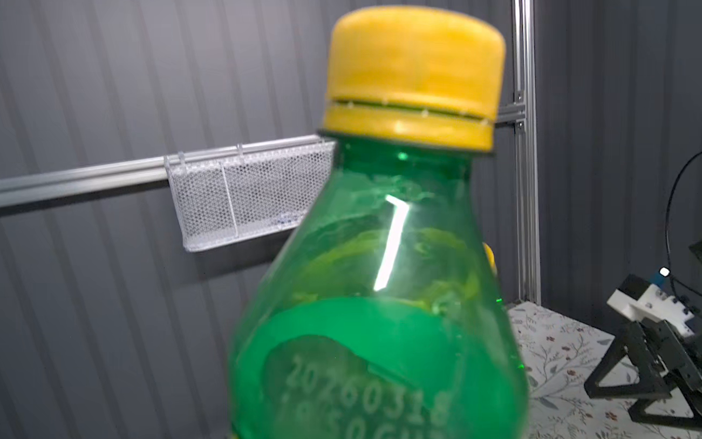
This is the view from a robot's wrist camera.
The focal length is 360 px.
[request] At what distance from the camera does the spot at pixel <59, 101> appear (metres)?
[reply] The spot at pixel <59, 101> appears at a camera distance of 0.505 m.
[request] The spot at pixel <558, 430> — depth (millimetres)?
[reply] Measured from the camera, the spot at pixel <558, 430> is 547 mm away.
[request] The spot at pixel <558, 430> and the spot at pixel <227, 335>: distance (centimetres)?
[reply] The distance of the spot at pixel <558, 430> from the spot at pixel <227, 335> is about 56.0 cm.
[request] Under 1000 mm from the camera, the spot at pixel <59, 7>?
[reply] Yes
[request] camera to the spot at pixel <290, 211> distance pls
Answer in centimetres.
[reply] Relative to the camera, the spot at pixel <290, 211> sits at a depth of 55.1 cm.
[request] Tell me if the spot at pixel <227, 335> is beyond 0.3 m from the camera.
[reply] Yes
